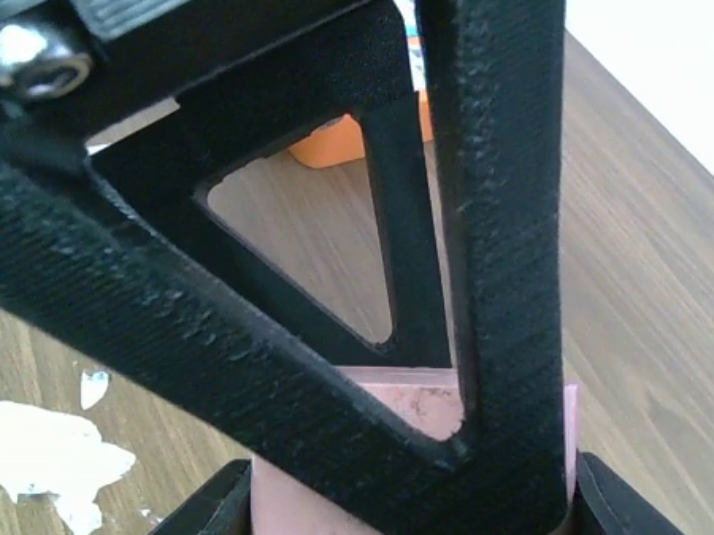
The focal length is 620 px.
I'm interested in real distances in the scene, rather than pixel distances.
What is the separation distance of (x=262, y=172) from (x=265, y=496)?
21.6 centimetres

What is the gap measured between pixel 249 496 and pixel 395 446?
32 millimetres

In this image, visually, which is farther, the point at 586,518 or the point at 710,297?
the point at 710,297

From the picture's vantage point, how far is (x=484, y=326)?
6.0 cm

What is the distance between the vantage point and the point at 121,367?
5.5 cm

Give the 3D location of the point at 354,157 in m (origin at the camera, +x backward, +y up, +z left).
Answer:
(-0.304, 0.053, 0.001)

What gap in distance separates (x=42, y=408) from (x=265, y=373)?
153 millimetres

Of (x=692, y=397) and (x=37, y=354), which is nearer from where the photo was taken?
(x=37, y=354)

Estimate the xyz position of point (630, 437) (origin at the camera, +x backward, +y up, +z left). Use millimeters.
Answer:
(-250, -71, -115)

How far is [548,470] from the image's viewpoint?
66 millimetres

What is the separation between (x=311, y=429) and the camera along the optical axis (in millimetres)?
60

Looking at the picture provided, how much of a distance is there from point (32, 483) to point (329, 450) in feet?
0.467

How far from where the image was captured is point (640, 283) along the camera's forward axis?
322 mm

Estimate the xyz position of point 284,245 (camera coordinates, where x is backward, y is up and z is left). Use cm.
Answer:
(-25.5, 0.9, 2.9)

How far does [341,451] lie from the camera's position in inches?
2.42

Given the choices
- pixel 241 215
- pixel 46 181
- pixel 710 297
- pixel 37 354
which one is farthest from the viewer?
pixel 710 297

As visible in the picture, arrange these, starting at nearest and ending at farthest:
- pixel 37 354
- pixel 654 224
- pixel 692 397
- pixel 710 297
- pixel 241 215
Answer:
pixel 37 354 < pixel 241 215 < pixel 692 397 < pixel 710 297 < pixel 654 224

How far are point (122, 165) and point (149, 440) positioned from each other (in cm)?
10.4

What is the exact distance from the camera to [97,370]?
0.196 m

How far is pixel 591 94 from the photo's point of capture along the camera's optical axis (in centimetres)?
45.4

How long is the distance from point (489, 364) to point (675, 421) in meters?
0.249

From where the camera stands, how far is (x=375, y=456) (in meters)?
0.062

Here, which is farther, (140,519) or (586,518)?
(140,519)
